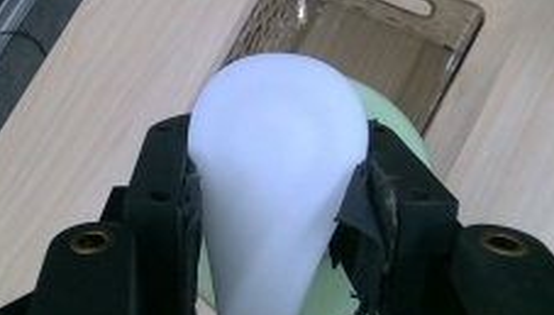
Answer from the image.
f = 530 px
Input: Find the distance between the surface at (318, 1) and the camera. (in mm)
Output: 479 millimeters
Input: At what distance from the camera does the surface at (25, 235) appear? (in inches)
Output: 18.5 inches
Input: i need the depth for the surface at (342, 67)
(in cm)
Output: 46.5 centimeters
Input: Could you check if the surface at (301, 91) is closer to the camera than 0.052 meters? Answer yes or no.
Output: no
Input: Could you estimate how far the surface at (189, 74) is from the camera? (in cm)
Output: 48.2 centimeters
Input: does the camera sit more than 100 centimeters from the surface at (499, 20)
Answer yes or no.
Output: no
